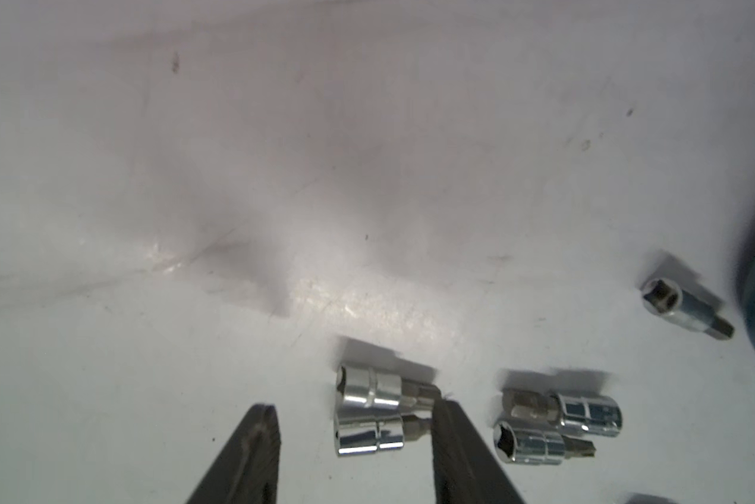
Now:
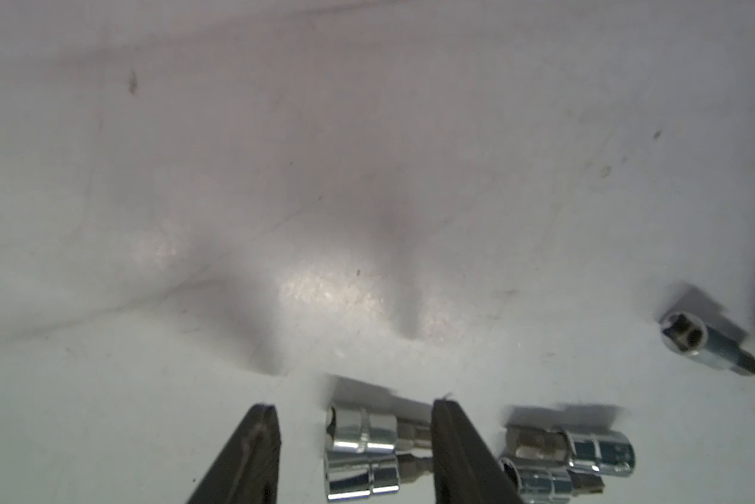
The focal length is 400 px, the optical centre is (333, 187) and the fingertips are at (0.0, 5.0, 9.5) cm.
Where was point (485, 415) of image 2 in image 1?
[483, 378]
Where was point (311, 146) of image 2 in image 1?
[326, 121]
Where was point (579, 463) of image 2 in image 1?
[570, 423]
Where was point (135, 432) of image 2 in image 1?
[162, 389]
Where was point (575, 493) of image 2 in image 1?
[568, 455]
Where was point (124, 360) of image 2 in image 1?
[155, 318]
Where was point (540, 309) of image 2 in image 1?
[530, 275]
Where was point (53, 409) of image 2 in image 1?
[89, 365]
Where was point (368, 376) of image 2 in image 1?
[375, 338]
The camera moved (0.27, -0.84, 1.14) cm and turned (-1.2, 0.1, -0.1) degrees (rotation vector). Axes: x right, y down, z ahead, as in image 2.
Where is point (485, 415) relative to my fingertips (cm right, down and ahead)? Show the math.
Match in image 1: (483, 378)
Lens distortion: small
Corrected for the turn = (483, 378) rotated by (1.2, -0.1, 0.1) degrees = (480, 368)
Disparity in y = 368 − 415 = -47 px
Pixels from centre = 368 − 187 = 181 px
Depth = (focal length × move down − pixels from centre × move ahead) ÷ disparity = (400 × (-0.84) − 181 × 1.14) ÷ (-47) = (-336 − 206.34) ÷ (-47) = -542.34 ÷ (-47) = 11.5 cm
Right of the camera ≈ 4.4 cm
Down from the camera ≈ 6.1 cm
Offset = (right, down, depth) − fingertips = (4.4, 6.1, 11.5) − (0.0, 5.0, 9.5) = (4.4, 1.1, 2.0) cm
Would the fingertips close on that exact spot? no
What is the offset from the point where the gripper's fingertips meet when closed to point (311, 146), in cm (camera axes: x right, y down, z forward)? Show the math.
Match in image 1: (326, 121)
Lens distortion: small, but non-square pixels can throw off triangulation
Depth by eye ≈ 8.0 cm
Right of the camera = (x − centre x) × depth ÷ focal length = (311 − 333) × 8.0 ÷ 400 = -0.4 cm
Down from the camera = (y − centre y) × depth ÷ focal length = (146 − 187) × 8.0 ÷ 400 = -0.8 cm
Offset = (right, down, depth) − fingertips = (-0.4, -0.8, 8.0) − (0.0, 5.0, 9.5) = (-0.4, -5.8, -1.5) cm
Would the fingertips close on that exact spot? no
